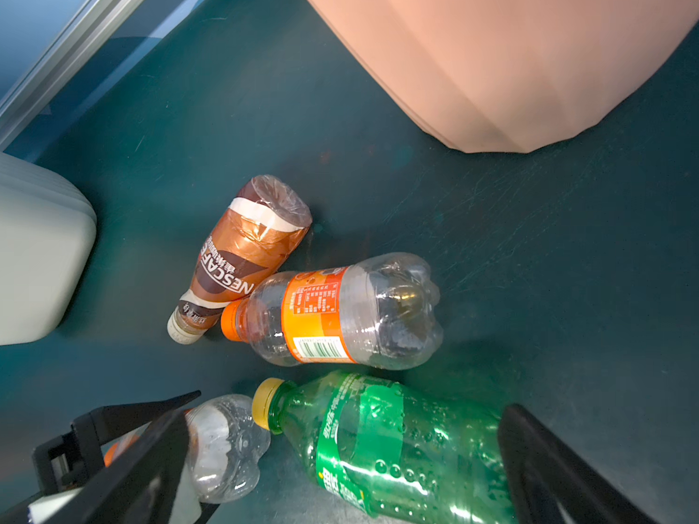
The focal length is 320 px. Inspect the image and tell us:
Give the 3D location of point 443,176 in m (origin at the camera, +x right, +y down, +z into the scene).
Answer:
(0.066, -0.057, 0.227)

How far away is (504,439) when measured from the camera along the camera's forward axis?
9.4cm

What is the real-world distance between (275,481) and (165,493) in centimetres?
18.5

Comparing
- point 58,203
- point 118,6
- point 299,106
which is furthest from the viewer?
point 58,203

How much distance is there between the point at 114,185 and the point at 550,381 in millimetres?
518

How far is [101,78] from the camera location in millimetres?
451

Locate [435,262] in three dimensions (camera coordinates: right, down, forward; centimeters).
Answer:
(5.8, 0.0, 22.1)

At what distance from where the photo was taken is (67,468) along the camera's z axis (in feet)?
0.561

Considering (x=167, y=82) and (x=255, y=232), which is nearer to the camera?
(x=255, y=232)

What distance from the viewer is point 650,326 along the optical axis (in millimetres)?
171

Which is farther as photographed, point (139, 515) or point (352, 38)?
point (352, 38)

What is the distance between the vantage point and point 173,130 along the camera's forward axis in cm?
37.5

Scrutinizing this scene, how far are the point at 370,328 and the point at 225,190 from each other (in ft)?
0.748

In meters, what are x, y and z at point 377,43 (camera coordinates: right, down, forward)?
(0.010, -0.079, 0.118)

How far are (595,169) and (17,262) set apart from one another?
0.534 metres

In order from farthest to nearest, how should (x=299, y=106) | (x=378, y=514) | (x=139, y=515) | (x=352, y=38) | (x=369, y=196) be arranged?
(x=299, y=106)
(x=369, y=196)
(x=378, y=514)
(x=352, y=38)
(x=139, y=515)

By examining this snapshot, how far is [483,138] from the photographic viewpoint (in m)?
0.186

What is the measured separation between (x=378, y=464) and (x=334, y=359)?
5.6 cm

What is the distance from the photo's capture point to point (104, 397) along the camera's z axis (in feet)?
1.151

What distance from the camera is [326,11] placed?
115 mm

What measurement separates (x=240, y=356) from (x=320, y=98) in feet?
0.757

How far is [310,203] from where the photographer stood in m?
0.271

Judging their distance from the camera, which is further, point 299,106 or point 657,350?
point 299,106
